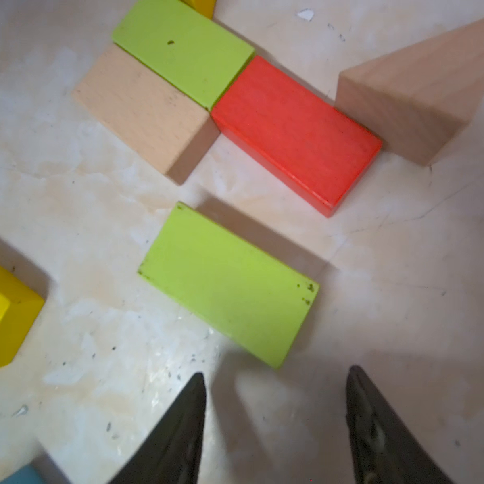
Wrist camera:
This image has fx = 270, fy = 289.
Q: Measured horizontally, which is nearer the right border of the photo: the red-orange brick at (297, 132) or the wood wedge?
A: the wood wedge
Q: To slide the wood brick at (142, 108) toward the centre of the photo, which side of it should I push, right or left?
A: left
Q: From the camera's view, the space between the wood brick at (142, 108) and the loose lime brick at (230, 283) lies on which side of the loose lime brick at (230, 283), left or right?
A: left
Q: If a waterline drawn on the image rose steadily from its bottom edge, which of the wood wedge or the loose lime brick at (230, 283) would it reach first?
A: the loose lime brick
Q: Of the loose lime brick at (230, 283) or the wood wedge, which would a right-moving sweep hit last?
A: the wood wedge
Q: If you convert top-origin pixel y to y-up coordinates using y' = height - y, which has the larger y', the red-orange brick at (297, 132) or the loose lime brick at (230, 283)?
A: the red-orange brick
